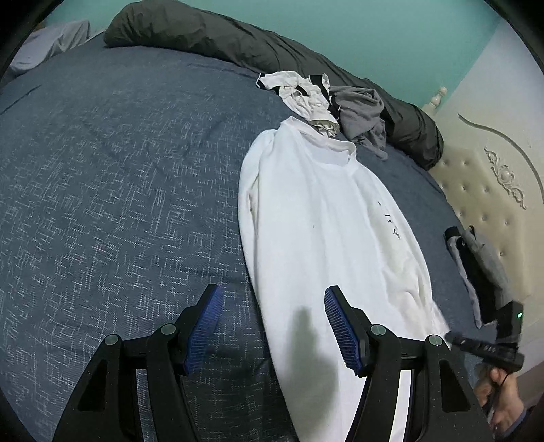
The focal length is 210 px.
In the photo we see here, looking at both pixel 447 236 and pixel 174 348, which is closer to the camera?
pixel 174 348

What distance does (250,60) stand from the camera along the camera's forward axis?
21.29 inches

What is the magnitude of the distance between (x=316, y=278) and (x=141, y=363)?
0.161 m

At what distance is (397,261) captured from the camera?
27.2cm

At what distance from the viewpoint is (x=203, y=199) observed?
195 millimetres

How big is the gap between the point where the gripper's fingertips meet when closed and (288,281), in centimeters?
4.4

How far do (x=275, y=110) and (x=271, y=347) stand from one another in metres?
0.483

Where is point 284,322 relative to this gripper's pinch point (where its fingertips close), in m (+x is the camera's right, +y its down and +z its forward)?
(0.010, 0.035, 0.021)

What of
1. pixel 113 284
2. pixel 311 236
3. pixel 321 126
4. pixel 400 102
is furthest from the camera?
pixel 400 102

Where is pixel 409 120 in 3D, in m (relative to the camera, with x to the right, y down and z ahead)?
(0.667, -0.548, 0.742)

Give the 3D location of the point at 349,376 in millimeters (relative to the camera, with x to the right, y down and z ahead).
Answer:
(67, 126, 141)

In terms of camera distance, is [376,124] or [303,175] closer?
[303,175]

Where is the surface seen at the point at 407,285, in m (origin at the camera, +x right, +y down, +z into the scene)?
(0.196, 0.076, 0.250)

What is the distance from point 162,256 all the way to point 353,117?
66.7 cm

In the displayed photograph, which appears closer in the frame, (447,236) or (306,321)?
(306,321)

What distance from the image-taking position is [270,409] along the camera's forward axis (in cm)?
11.4

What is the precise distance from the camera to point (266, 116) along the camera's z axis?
1.276ft

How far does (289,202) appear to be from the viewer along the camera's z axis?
0.228 meters

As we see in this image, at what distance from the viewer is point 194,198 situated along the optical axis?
0.189 m

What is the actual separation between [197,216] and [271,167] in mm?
110

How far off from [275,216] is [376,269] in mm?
159

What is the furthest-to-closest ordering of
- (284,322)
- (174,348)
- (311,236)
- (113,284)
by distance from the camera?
(311,236) → (284,322) → (113,284) → (174,348)

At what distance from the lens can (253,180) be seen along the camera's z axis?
219 millimetres

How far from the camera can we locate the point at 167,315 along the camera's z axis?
0.411 feet

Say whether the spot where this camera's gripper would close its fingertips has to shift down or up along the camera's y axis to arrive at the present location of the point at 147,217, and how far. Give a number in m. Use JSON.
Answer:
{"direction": "up", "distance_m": 0.048}

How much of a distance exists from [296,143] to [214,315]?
31.4cm

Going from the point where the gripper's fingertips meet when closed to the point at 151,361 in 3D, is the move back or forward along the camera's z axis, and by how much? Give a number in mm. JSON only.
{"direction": "back", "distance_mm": 78}
